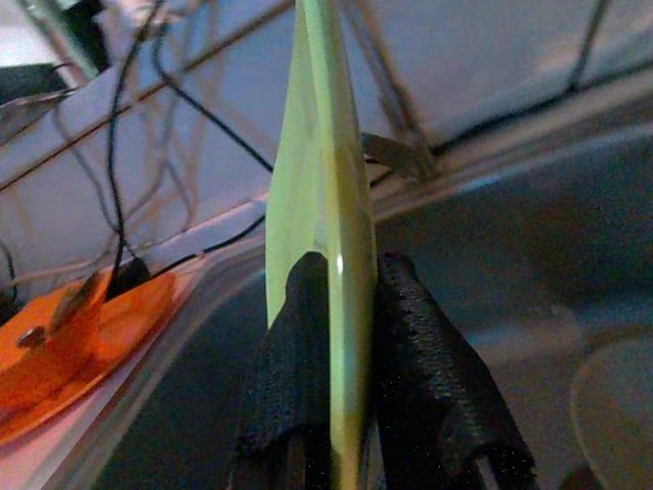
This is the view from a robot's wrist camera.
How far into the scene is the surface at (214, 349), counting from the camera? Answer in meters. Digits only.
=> 0.380
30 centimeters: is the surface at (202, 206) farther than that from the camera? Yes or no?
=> Yes
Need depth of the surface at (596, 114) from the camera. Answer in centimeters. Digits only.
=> 33.8
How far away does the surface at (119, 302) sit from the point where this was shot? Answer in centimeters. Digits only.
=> 45.0
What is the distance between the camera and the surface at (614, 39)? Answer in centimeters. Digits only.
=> 35.8
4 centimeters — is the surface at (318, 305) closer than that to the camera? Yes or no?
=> No
